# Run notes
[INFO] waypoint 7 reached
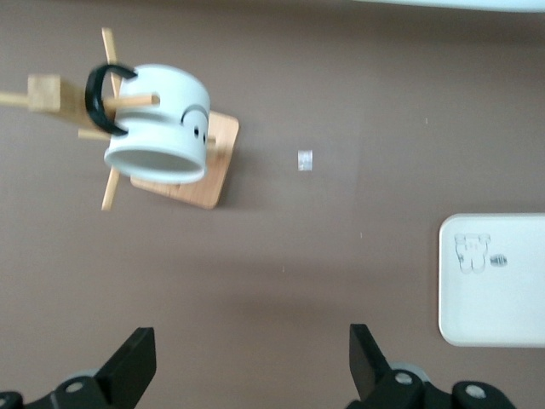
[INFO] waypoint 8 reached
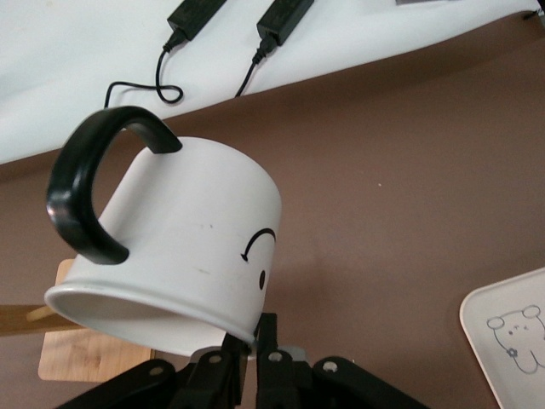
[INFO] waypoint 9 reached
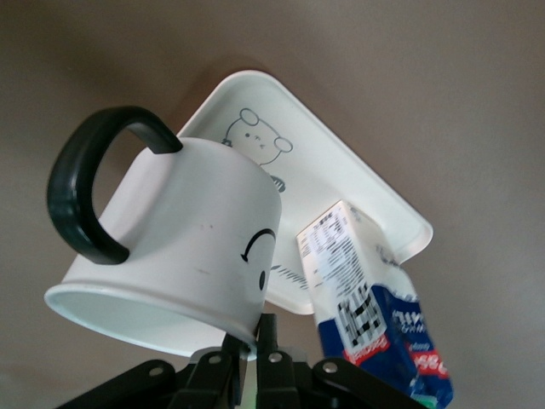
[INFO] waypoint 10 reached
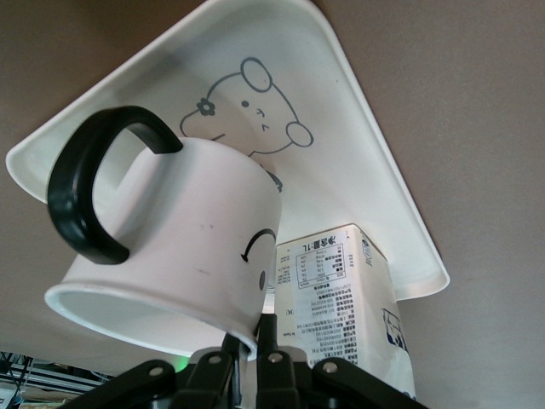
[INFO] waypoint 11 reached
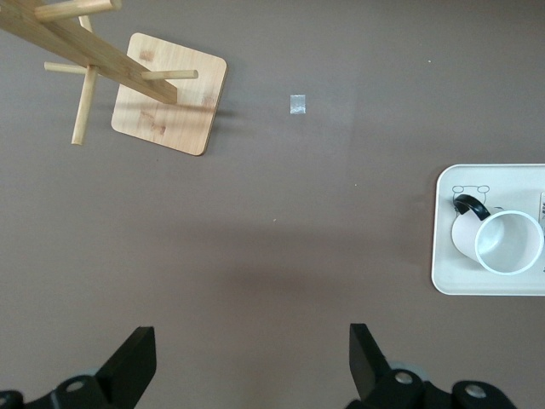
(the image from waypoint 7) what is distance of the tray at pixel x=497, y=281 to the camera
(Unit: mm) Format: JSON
{"result_mm": 554}
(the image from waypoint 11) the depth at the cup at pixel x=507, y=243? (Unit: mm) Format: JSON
{"result_mm": 542}
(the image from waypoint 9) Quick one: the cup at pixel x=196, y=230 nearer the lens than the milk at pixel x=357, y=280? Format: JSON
{"result": true}
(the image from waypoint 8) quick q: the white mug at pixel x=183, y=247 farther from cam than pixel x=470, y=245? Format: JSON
{"result": false}
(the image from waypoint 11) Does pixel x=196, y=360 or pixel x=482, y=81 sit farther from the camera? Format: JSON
{"result": "pixel x=196, y=360"}
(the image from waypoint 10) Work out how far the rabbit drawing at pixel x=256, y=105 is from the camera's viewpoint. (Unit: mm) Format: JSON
{"result_mm": 167}
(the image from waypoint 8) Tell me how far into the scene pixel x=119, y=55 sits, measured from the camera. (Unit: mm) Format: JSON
{"result_mm": 601}
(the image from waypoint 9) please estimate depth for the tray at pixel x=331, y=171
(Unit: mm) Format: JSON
{"result_mm": 326}
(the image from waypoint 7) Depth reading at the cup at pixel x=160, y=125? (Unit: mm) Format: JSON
{"result_mm": 288}
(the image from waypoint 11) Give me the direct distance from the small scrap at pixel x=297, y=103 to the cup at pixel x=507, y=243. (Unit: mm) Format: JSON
{"result_mm": 417}
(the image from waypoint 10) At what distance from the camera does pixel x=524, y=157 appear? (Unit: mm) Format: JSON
{"result_mm": 186}
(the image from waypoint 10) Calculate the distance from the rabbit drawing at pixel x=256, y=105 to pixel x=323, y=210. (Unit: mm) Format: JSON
{"result_mm": 96}
